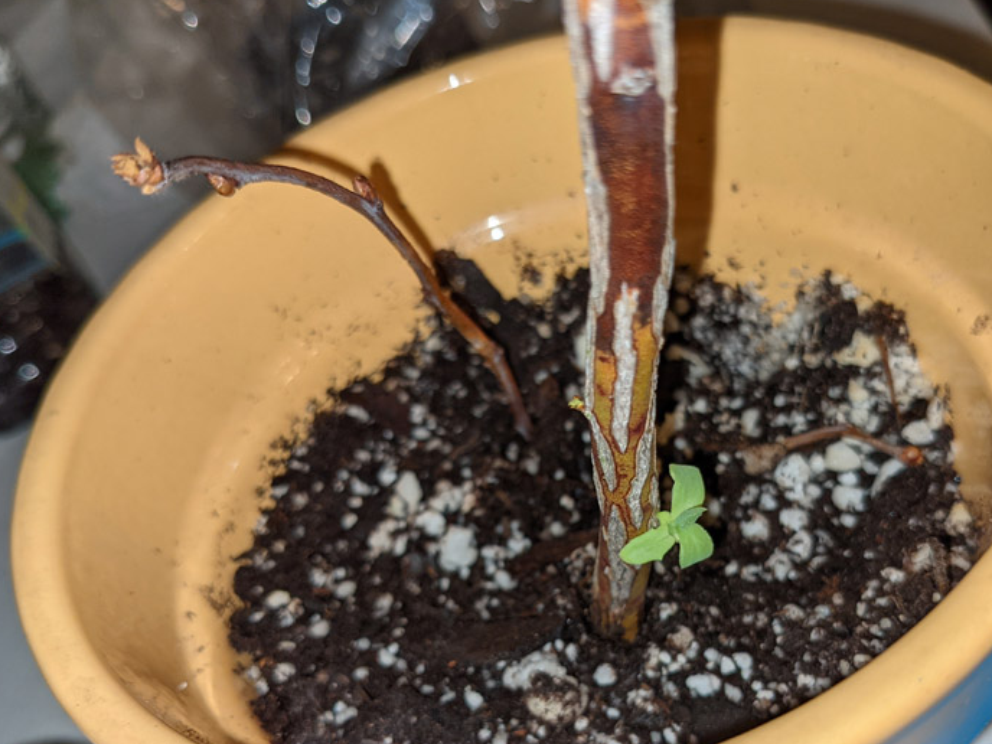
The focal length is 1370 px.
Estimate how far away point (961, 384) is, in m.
0.300
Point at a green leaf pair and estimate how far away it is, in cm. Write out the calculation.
Position in the image: (675, 525)
Opposite edges: (643, 564), (700, 470)
Size in the image = √((700 − 643)² + (564 − 470)²) = 110 px
Actual size ≈ 1.9 cm
Distance from the camera = focal length × actual size / size in the image = 1370 × 1.9 / 110 = 23.7 cm
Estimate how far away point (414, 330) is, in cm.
34.1
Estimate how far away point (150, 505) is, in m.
0.297
